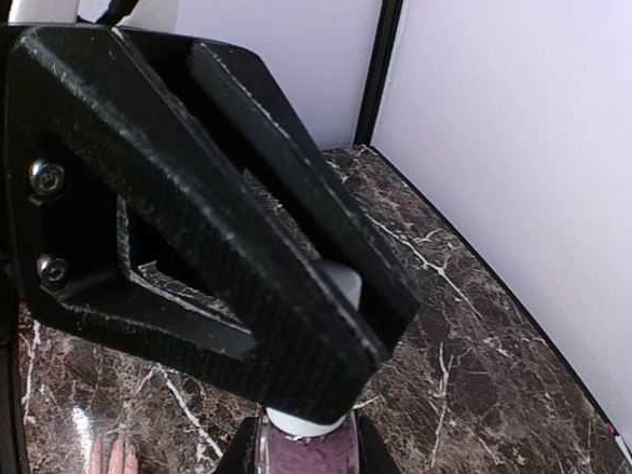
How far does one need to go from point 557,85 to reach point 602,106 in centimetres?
7.5

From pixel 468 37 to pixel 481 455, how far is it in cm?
61.8

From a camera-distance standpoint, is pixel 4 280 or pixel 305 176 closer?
pixel 305 176

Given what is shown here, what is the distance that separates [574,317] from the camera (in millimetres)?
466

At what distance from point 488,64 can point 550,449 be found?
57.4 cm

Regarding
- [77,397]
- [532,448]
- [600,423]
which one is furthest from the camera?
[600,423]

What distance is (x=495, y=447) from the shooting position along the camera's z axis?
1.196ft

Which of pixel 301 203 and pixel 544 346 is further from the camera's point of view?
pixel 544 346

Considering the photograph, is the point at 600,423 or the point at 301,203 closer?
the point at 301,203

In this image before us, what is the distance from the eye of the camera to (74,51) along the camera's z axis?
4.7 cm

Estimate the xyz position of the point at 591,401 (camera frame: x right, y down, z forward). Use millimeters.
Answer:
(424, 246, 419)

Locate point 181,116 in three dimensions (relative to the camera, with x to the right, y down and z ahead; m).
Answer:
(-0.021, -0.019, 0.053)

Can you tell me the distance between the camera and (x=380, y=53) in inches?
27.66

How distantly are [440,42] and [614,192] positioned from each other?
39.2cm

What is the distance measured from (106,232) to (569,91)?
1.820 ft

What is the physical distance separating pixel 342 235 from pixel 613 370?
59.4cm

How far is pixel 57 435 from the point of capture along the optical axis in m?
0.298

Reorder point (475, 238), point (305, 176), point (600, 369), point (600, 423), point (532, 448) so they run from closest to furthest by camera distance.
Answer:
point (305, 176)
point (532, 448)
point (600, 423)
point (600, 369)
point (475, 238)

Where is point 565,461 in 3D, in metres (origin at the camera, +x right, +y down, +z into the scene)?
(0.333, 0.292, 0.348)

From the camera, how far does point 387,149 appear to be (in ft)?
2.623

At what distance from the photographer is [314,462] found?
0.211 ft

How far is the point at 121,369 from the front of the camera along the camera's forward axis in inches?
14.71

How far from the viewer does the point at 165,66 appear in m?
0.076
